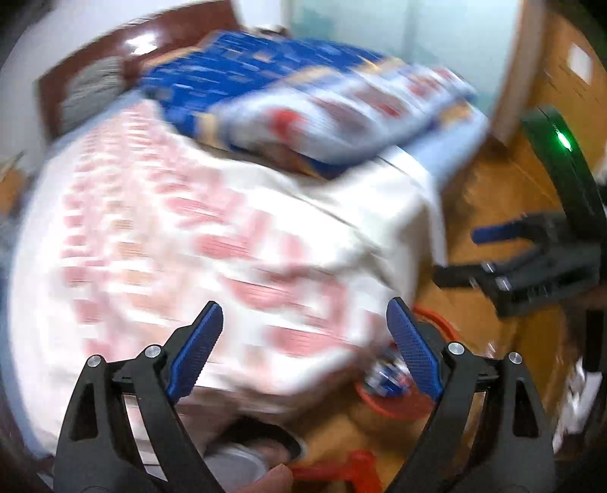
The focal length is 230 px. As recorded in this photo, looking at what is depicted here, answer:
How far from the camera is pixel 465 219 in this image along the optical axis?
36.44 inches

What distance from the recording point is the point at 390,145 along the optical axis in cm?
29.9

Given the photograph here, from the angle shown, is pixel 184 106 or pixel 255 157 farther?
pixel 184 106

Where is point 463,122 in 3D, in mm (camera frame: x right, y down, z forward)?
(400, -304, 426)

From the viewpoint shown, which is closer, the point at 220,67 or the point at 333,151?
the point at 333,151

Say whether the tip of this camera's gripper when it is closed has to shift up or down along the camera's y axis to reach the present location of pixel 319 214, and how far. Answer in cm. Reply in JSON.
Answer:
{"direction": "up", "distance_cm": 6.9}

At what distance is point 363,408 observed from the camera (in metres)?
0.544

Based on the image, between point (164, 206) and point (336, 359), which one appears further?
point (164, 206)

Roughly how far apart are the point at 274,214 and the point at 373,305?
0.520 feet

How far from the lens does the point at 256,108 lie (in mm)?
290

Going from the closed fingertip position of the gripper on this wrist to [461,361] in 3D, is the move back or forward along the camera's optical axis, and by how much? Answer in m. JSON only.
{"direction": "back", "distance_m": 0.067}

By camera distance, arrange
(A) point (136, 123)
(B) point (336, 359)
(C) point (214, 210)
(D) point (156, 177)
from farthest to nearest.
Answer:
(A) point (136, 123), (D) point (156, 177), (C) point (214, 210), (B) point (336, 359)

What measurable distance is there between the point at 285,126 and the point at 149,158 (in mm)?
379

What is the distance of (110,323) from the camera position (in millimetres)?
182

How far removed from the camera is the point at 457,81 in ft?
1.416

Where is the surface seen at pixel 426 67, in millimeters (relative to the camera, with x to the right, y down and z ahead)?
(378, -544, 493)

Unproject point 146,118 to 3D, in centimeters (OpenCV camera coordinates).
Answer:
(-56.3, -45.2, 60.7)

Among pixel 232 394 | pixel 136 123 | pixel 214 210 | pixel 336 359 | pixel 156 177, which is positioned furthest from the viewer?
pixel 136 123

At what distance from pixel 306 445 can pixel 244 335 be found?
55.9 cm

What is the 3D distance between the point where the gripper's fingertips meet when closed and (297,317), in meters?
0.103

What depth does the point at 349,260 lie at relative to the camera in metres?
0.244

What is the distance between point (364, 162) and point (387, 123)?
0.251ft

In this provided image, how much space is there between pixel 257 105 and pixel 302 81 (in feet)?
0.620

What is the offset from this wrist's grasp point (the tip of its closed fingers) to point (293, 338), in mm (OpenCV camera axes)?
(-10, 56, 84)

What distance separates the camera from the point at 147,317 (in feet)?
0.594

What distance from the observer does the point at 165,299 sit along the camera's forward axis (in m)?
0.205

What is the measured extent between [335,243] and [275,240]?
0.065 metres
